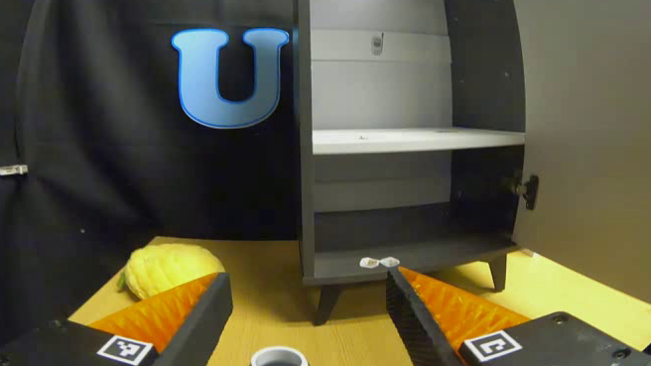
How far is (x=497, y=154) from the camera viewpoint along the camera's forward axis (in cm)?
52.3

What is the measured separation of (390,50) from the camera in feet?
2.073

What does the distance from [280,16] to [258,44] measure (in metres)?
0.114

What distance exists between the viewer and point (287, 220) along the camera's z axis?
89.8 centimetres

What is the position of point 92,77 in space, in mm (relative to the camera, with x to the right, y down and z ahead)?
(-648, -299, 661)

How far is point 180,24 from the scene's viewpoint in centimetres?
68.7

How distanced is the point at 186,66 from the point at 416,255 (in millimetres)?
737

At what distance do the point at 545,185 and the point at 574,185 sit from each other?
0.196ft

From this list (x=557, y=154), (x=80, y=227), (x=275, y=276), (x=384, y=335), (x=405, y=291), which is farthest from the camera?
(x=80, y=227)

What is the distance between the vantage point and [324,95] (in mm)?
643

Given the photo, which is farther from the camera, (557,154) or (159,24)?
(159,24)

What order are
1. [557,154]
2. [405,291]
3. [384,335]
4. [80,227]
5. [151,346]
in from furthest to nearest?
[80,227]
[384,335]
[557,154]
[405,291]
[151,346]

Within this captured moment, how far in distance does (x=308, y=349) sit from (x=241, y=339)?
0.108m

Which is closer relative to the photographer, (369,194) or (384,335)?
(384,335)

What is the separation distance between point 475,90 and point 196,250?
656 millimetres

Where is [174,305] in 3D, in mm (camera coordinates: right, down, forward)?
(-63, 64, 119)

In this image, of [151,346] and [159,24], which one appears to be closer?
[151,346]

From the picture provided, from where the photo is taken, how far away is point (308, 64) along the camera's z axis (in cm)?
33.6

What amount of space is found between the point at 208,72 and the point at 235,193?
379mm

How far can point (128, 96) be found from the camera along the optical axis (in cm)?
70.6

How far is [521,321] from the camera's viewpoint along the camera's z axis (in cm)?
9.4

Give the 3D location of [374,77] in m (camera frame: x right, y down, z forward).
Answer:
(0.110, -0.255, 0.646)

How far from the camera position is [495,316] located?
10.2 centimetres
